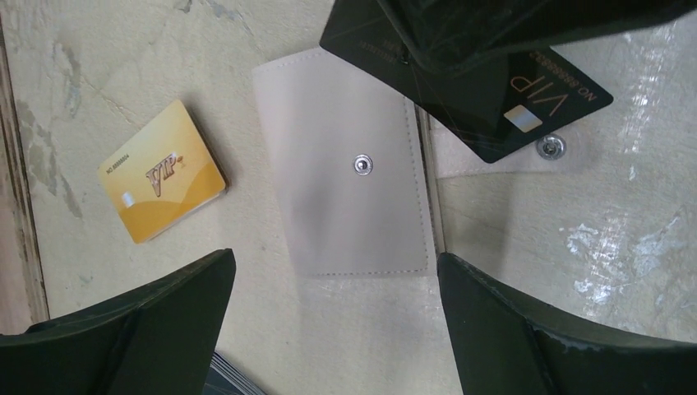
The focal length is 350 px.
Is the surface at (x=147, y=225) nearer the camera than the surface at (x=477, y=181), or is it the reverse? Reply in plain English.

The surface at (x=477, y=181), I think.

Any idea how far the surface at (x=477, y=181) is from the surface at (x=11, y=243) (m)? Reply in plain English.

It's about 0.352m.

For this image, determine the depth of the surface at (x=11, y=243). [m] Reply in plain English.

It's 0.278m away.

